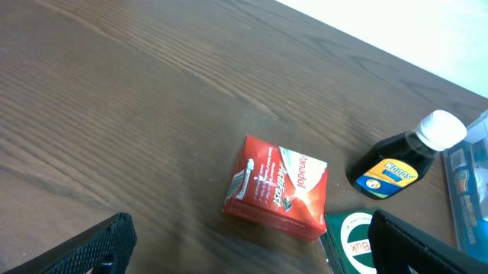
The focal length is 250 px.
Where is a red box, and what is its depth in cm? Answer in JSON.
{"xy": [275, 197], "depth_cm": 20.5}
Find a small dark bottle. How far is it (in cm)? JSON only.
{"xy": [395, 163], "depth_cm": 23.1}
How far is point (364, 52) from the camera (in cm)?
50.0
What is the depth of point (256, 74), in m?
0.357
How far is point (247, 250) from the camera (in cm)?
20.6
